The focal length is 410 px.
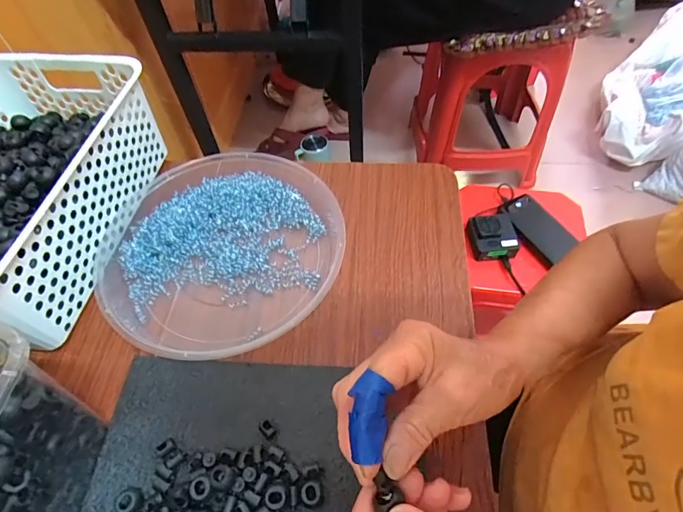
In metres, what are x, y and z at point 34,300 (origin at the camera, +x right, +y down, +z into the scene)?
(-0.248, 0.036, 0.327)

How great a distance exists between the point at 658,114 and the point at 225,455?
1463mm

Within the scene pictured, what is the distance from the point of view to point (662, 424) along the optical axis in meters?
0.238

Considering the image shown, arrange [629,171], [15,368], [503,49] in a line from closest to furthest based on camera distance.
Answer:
[15,368], [503,49], [629,171]

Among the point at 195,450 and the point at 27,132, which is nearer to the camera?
the point at 195,450

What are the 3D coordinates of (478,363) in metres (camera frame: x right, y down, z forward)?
(0.080, 0.063, 0.235)

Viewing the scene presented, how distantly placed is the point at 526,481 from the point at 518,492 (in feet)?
0.040

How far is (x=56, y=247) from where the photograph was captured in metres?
0.341

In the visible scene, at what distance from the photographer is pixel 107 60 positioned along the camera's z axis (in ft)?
1.405

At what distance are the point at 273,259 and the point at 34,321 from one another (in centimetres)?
20.6

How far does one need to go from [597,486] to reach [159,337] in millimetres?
369

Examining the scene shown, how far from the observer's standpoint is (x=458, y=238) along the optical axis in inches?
16.78

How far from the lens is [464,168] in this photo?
1.070 m

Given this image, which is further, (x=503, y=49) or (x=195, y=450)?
(x=503, y=49)

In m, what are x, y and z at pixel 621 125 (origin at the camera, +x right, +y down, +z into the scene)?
(0.732, -0.341, 1.060)

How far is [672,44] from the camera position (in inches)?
51.31

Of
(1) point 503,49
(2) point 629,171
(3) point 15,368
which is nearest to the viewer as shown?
(3) point 15,368

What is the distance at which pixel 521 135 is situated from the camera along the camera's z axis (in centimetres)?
130.7

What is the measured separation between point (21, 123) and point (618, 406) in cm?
58.8

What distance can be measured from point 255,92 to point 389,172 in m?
1.184

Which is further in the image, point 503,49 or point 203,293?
point 503,49

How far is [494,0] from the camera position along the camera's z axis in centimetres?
74.4

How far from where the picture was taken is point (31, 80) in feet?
1.529
